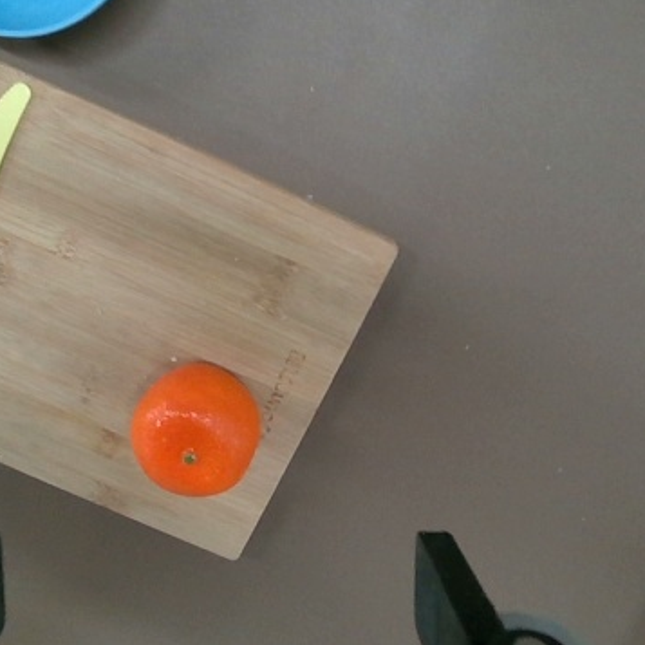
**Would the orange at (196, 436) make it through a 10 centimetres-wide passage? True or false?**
True.

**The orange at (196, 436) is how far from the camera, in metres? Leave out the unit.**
0.382

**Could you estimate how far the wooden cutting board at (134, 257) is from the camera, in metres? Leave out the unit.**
0.417

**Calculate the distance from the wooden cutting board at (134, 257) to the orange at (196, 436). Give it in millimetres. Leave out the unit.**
112

